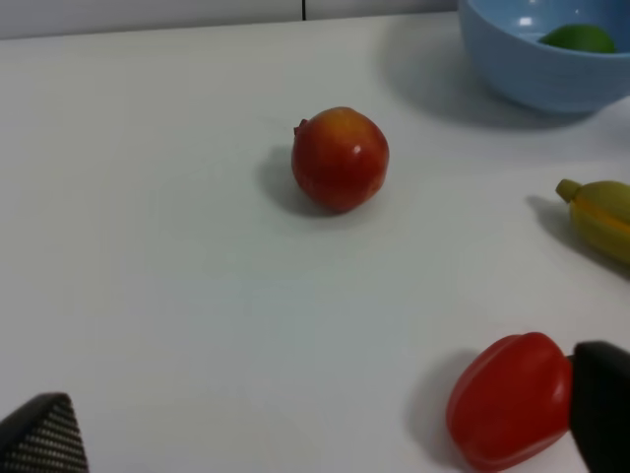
real distance the red apple at pixel 340,160 to the red bell pepper at pixel 510,398: 0.197 m
camera depth of the light blue bowl at pixel 545,78: 0.462 m
width of the red apple at pixel 340,160 in scene: 0.071 m
